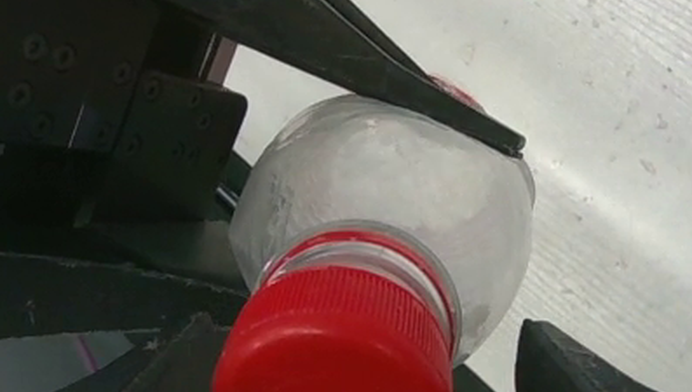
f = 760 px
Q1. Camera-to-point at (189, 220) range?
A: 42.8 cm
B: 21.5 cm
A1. B

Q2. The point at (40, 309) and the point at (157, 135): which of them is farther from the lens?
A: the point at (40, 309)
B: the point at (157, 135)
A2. B

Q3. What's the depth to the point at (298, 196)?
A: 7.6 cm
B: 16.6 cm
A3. B

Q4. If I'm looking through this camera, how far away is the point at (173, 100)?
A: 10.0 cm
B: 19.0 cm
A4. B

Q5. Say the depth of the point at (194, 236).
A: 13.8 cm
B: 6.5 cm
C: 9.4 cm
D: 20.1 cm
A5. D

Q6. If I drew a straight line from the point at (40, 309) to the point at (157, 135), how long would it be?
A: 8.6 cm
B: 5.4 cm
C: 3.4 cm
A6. B

